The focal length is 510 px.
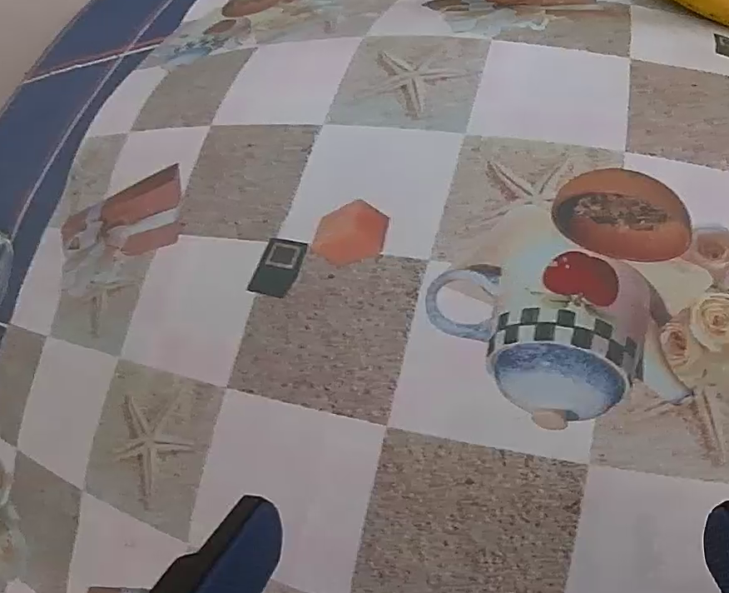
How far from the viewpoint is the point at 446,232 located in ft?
0.62

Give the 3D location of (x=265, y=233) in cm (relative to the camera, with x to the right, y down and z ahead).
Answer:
(-4.2, -2.7, 21.4)

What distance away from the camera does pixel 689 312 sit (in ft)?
0.48

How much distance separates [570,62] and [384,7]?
0.387 ft

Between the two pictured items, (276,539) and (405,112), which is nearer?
(276,539)

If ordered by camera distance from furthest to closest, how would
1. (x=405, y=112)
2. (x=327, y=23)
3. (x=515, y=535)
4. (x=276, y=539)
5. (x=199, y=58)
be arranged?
(x=199, y=58) → (x=327, y=23) → (x=405, y=112) → (x=515, y=535) → (x=276, y=539)

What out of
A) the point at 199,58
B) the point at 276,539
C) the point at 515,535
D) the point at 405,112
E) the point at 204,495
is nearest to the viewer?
the point at 276,539

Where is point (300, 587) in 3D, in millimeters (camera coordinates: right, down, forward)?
(-26, 94, 150)

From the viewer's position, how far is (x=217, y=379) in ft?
0.63

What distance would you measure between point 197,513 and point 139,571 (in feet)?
0.13

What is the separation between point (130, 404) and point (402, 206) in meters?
0.14

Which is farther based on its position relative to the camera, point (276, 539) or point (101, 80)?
point (101, 80)

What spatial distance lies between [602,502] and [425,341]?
0.08 m

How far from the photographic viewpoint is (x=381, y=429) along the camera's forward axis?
16.5 centimetres

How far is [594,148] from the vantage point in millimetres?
184

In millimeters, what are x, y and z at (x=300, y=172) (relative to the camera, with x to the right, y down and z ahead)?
(-30, -54, 221)

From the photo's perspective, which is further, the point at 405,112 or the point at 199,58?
the point at 199,58

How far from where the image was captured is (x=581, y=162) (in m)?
0.18

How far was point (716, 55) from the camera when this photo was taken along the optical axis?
0.616 ft

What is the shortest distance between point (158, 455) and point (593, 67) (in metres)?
0.25

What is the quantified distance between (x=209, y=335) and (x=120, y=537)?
9.3 cm

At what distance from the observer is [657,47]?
0.652 feet

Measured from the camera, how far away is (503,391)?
0.16m
